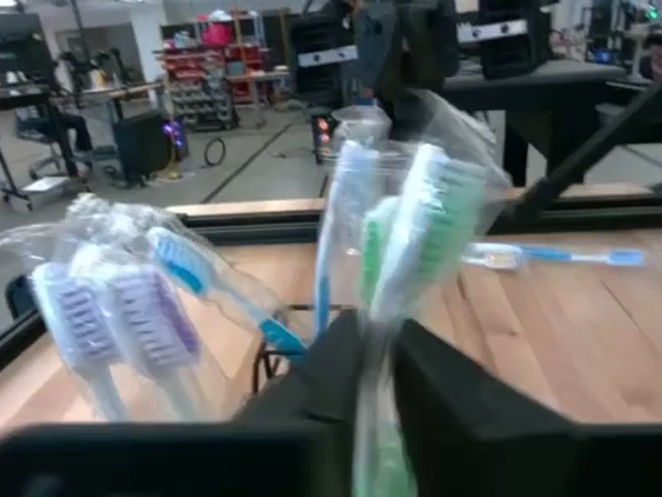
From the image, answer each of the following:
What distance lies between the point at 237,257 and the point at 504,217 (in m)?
0.343

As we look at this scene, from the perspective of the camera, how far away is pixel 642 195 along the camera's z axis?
1.893 ft

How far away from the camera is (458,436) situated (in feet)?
0.205

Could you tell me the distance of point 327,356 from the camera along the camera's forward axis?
0.079 m

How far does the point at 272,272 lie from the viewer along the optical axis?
53.3cm

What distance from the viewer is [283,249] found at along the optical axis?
1.933 feet

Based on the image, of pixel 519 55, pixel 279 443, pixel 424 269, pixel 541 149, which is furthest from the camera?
pixel 541 149

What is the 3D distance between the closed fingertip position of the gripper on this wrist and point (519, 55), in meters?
0.308

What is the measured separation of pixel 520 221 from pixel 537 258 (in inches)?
2.76

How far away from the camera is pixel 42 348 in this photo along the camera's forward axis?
432 millimetres

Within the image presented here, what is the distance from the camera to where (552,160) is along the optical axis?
85.7 cm

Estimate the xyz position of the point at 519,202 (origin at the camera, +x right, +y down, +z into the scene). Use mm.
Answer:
(238, -58, 563)

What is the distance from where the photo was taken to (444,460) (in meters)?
0.069

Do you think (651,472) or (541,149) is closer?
(651,472)

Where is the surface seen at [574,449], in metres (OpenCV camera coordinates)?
(0.021, 0.017, 0.038)

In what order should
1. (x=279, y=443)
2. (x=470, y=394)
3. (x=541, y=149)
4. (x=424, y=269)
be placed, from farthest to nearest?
1. (x=541, y=149)
2. (x=424, y=269)
3. (x=470, y=394)
4. (x=279, y=443)

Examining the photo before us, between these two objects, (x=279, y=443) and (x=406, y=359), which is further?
(x=406, y=359)

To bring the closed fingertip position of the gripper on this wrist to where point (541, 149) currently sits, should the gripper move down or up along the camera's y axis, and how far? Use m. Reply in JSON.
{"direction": "up", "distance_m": 0.217}

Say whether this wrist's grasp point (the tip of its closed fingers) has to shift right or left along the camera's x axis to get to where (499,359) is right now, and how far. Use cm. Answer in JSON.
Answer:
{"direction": "right", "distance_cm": 12.6}

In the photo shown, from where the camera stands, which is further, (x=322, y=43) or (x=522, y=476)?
(x=322, y=43)

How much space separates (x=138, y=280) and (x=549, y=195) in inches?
21.66

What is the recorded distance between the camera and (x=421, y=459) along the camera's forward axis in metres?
0.081

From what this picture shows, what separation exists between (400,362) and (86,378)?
8.7 cm

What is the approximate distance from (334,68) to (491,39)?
12.1 cm

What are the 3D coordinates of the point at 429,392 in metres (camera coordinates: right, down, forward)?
(0.017, 0.024, 0.074)

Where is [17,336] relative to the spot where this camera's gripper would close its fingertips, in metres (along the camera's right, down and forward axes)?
(-0.310, 0.063, 0.314)
